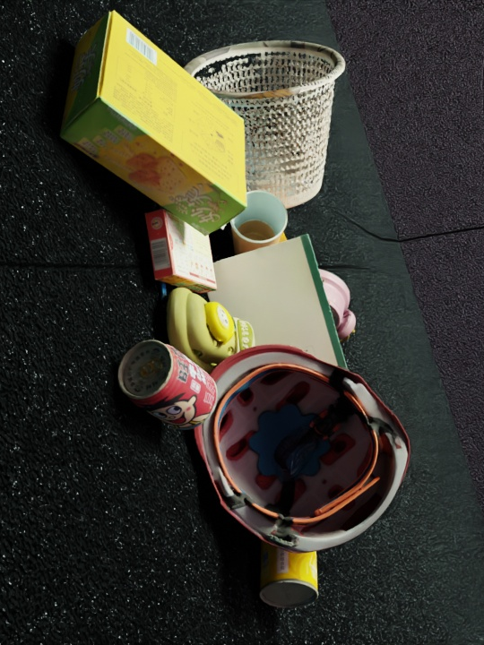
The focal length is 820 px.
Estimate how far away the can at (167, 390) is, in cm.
81.4
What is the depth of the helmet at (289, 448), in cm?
94.8
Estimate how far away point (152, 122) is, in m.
0.870
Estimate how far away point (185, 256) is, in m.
0.963
